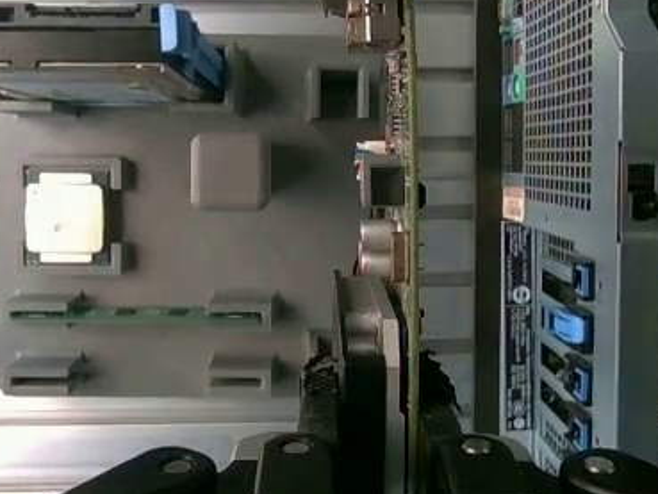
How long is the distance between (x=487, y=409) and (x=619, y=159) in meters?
0.208

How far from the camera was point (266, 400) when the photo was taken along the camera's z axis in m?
0.425

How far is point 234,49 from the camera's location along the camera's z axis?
359 mm

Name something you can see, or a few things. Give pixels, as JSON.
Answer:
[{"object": "gpu", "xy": [400, 177]}]

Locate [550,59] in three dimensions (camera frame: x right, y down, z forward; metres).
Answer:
(0.102, -0.086, 0.314)

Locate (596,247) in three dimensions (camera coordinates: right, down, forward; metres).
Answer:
(0.102, 0.000, 0.265)

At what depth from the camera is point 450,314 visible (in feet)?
1.375

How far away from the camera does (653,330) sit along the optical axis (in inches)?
9.82

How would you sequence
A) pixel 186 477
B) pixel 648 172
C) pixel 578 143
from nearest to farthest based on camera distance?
pixel 186 477 < pixel 648 172 < pixel 578 143

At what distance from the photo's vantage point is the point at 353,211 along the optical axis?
408mm

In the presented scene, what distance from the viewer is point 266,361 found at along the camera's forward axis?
0.408 m

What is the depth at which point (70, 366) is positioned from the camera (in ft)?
1.311

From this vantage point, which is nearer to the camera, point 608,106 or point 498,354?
point 608,106

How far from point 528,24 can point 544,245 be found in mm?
123

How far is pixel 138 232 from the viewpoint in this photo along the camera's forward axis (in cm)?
40.6

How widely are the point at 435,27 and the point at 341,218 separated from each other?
0.408ft

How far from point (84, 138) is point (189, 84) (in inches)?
4.94

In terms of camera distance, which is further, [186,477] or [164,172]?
[164,172]
